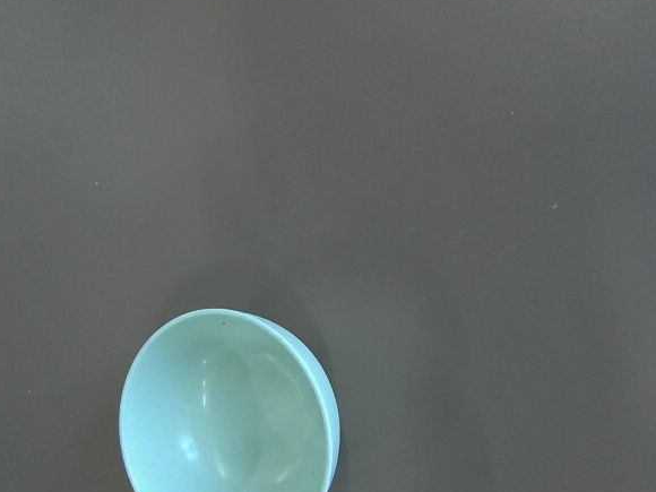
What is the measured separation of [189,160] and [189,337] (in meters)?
0.13

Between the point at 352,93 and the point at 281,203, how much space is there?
0.08 m

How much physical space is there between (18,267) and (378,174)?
0.31 metres

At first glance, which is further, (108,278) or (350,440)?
(108,278)

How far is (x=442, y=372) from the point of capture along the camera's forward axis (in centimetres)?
29.4

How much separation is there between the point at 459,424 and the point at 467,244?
3.92 inches

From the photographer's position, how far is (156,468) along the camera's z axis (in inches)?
12.30

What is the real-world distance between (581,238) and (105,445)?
0.35 meters

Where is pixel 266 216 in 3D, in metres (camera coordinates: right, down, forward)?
(-0.040, -0.019, 0.339)

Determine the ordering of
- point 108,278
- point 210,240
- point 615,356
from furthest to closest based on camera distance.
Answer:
point 108,278 → point 210,240 → point 615,356

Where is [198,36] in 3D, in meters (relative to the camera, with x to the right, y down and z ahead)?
(-0.090, -0.146, 0.363)

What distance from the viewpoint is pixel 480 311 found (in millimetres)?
287

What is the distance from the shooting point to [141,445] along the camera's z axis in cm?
31.2

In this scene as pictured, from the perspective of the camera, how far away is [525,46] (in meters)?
0.28

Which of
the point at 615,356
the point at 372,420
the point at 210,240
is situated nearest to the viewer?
the point at 615,356

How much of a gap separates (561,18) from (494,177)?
9.0 cm

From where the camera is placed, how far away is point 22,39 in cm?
43.1

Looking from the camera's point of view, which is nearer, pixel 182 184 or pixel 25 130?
pixel 182 184

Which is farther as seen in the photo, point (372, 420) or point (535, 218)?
point (372, 420)

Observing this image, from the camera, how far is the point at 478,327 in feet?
0.94

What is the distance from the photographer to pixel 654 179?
0.26 meters

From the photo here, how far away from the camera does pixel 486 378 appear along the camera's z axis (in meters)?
0.28

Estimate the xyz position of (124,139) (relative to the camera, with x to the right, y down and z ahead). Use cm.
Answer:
(-15.0, -7.8, 38.6)
